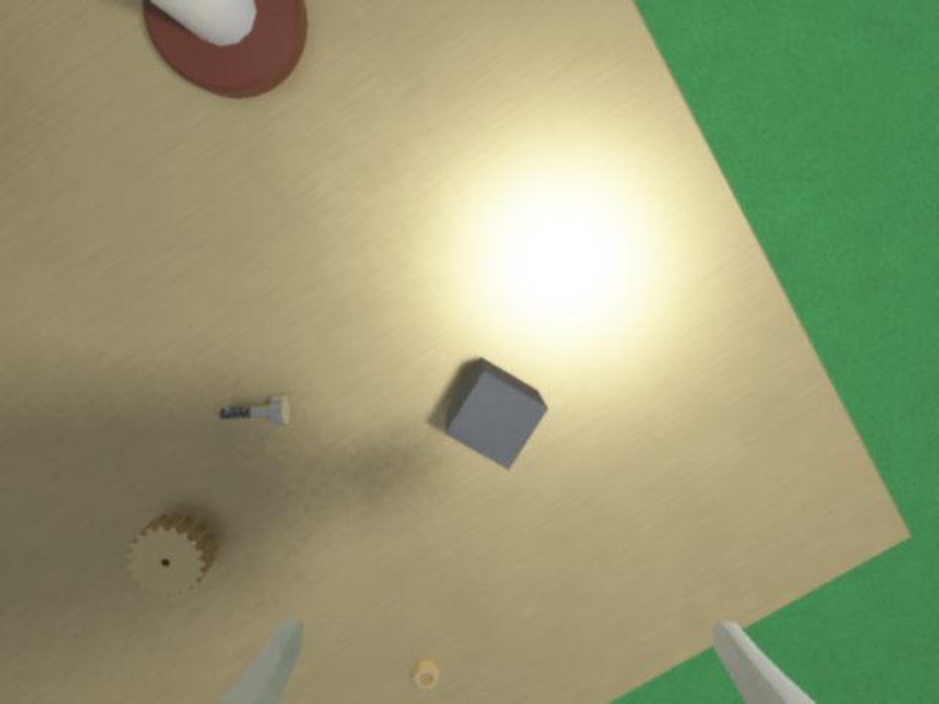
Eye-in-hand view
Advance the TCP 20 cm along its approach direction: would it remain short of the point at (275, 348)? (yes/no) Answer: yes
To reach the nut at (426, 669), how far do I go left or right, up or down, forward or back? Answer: left 4.1 cm, down 20.8 cm and forward 26.2 cm
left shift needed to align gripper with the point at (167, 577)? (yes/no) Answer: yes
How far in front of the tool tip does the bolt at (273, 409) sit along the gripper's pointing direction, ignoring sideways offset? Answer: about 24.5 cm
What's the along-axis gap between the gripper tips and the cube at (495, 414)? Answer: about 22.1 cm
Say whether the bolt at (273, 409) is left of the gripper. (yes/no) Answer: yes
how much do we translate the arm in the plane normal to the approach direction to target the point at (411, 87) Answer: left 4.5 cm and up 19.2 cm
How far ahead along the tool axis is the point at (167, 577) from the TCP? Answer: about 24.2 cm
